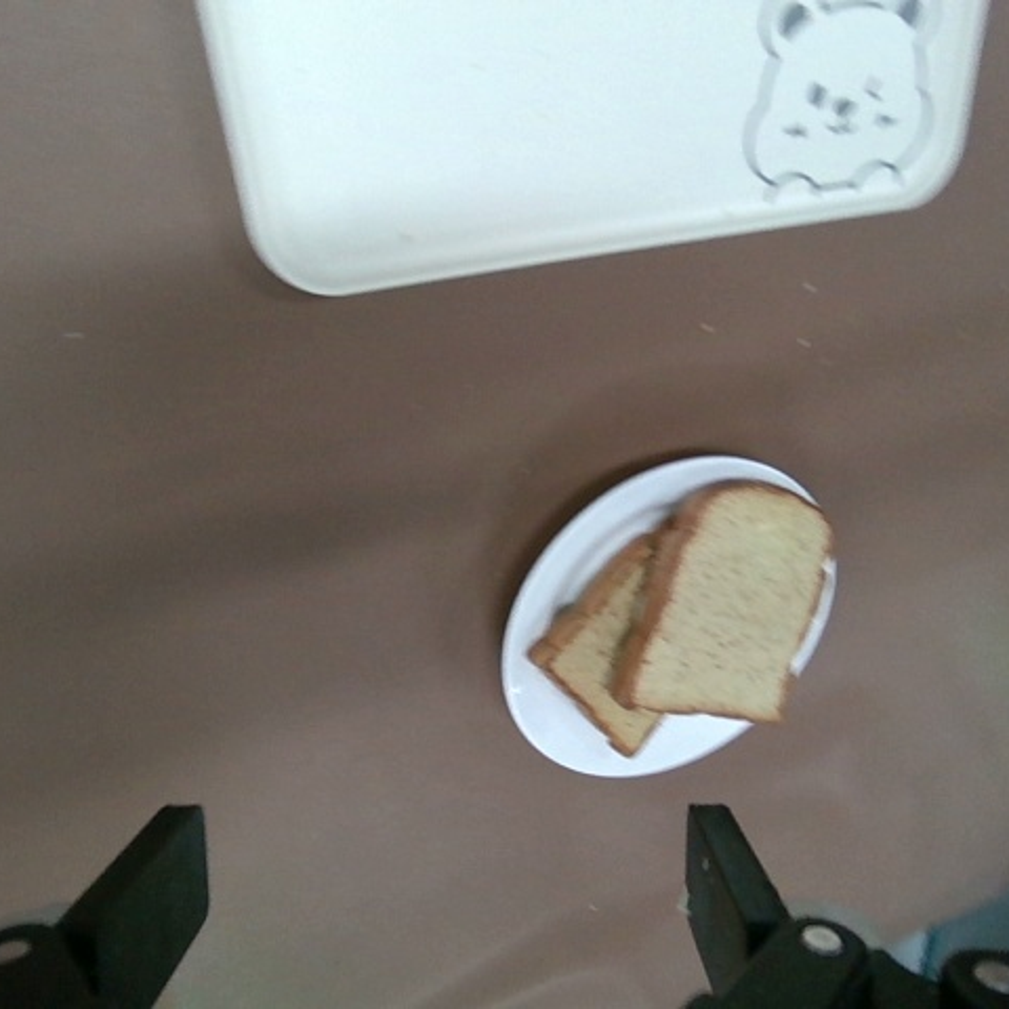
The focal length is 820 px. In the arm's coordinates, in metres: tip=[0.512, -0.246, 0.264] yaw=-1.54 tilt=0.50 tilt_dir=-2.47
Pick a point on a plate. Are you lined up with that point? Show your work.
Plate: pixel (549, 696)
Spot straight below the gripper: (300, 399)
Error right in the image ≈ 0.122 m
Error up in the image ≈ -0.200 m
Image right, in the arm's axes = (cos(yaw), sin(yaw)) = (cos(-1.54), sin(-1.54)) = (0.031, -1.000)
Image up, in the arm's axes = (-sin(yaw), cos(yaw)) = (1.000, 0.031)
Move = error right * image right + error up * image up = 0.122 * (0.031, -1.000) + (-0.200) * (1.000, 0.031) = (-0.196, -0.128) m
Goal = tip + move = (0.512, -0.246) + (-0.196, -0.128) = (0.316, -0.374) m
Length of the move = sqrt((-0.196)^2 + (-0.128)^2) = 0.234 m
Lined up (within 0.02 m)? 0.234 >= 0.02, so no
